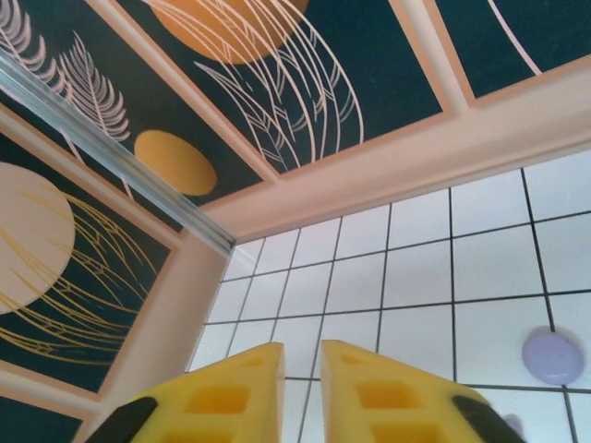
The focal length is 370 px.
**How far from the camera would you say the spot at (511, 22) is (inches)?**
Approximately 15.9 inches.

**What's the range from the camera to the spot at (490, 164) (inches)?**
It's about 21.6 inches away.

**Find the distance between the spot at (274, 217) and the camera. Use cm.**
Estimated at 80.9 centimeters.

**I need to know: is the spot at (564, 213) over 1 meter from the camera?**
Nope.

